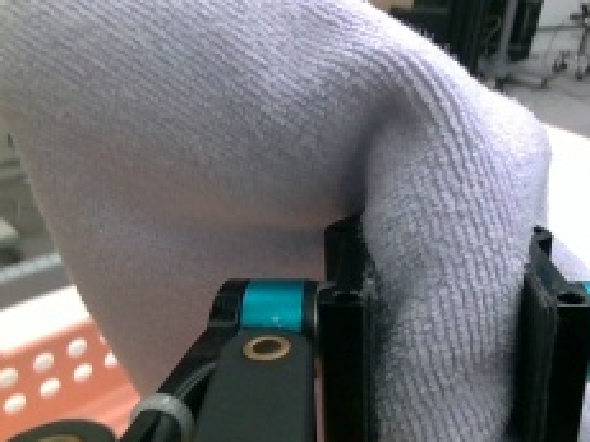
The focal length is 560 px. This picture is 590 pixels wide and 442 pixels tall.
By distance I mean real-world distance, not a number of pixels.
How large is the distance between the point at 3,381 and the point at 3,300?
3.7cm

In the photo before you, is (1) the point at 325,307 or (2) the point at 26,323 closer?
(1) the point at 325,307

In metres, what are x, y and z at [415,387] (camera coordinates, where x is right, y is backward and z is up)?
(0.017, -0.077, -0.024)

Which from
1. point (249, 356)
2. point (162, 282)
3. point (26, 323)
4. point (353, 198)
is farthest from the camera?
point (26, 323)

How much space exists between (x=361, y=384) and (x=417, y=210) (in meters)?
0.026

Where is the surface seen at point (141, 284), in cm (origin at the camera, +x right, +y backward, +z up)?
(-3.1, -12.0, -1.3)

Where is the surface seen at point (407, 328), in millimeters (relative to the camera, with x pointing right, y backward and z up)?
(17, -79, -16)

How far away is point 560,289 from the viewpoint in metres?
0.072

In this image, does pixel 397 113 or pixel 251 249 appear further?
pixel 251 249

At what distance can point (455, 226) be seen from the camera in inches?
3.12

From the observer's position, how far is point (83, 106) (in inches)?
3.87

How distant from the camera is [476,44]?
1.521m

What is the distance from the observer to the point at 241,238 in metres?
0.107

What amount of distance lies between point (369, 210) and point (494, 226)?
2.0 cm

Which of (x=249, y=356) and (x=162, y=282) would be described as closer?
(x=249, y=356)

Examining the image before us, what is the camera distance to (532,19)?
3960 millimetres

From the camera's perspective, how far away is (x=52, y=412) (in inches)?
11.10

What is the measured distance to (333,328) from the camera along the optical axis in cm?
7.6

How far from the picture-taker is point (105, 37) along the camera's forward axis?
0.094 m

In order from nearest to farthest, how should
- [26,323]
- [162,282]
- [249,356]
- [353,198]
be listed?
[249,356], [353,198], [162,282], [26,323]

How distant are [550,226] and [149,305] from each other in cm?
45.7

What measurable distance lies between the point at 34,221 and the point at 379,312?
1815mm
